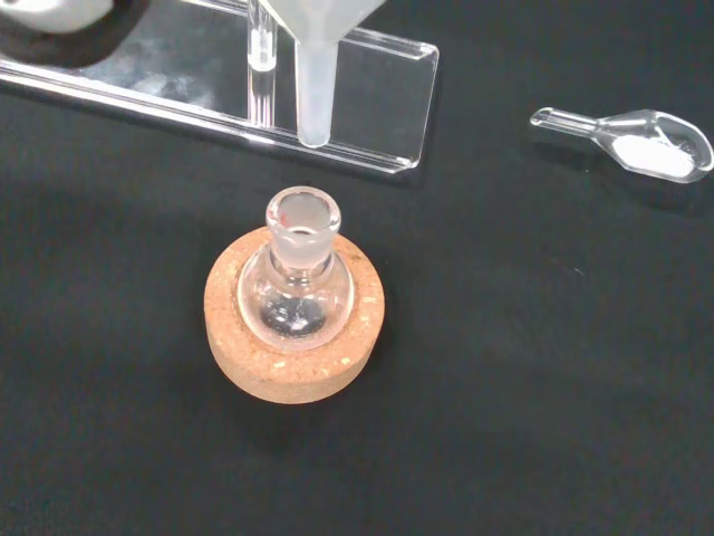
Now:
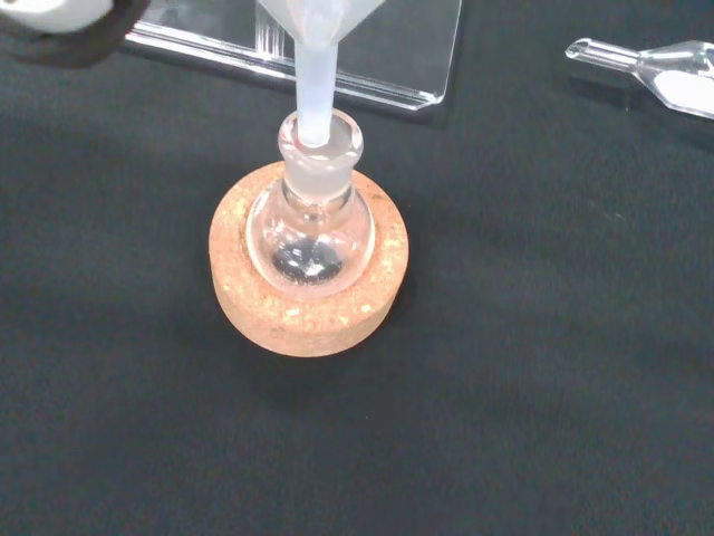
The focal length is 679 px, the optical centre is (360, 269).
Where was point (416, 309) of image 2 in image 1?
[393, 358]
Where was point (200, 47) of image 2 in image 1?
[197, 117]
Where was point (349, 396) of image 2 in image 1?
[331, 440]
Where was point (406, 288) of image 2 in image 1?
[384, 339]
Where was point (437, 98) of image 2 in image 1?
[413, 163]
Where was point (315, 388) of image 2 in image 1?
[299, 432]
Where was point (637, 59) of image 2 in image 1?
[595, 126]
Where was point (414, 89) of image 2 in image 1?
[392, 155]
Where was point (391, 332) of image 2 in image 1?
[369, 379]
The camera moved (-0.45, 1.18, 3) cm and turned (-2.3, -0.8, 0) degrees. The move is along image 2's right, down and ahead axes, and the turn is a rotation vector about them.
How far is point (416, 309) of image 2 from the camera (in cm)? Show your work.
In image 1: (393, 358)
Lens distortion: small
With the camera's turn undone = (393, 358) rotated by (2.3, 0.8, 0) degrees = (402, 330)
Shift in y = 330 - 309 = 21 px
Pixels from centre = 330 - 269 = 61 px
Depth = (focal length * move down - pixels from centre * move ahead) / shift = (679 * 1.18 - 61 * 3) / 21 = (801.22 - 183) / 21 = 618.22 / 21 = 29.4 cm
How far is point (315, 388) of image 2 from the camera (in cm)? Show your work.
In image 1: (299, 432)
Lens distortion: small
With the camera's turn undone = (299, 432) rotated by (2.3, 0.8, 0) degrees = (309, 403)
Shift in y = 403 - 388 = 15 px
Pixels from centre = 403 - 269 = 134 px
Depth = (focal length * move down - pixels from centre * move ahead) / shift = (679 * 1.18 - 134 * 3) / 15 = (801.22 - 402) / 15 = 399.22 / 15 = 26.6 cm
